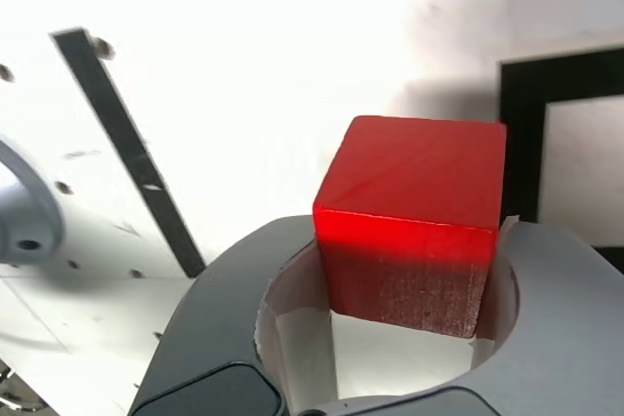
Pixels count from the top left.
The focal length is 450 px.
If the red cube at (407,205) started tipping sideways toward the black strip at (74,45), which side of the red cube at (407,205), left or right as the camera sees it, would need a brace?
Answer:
left
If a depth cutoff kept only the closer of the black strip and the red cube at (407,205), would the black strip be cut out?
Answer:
yes
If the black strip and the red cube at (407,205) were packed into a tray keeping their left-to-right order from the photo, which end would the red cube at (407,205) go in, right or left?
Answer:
right
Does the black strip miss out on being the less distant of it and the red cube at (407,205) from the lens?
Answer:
yes
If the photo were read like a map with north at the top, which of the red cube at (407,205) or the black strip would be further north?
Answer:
the black strip
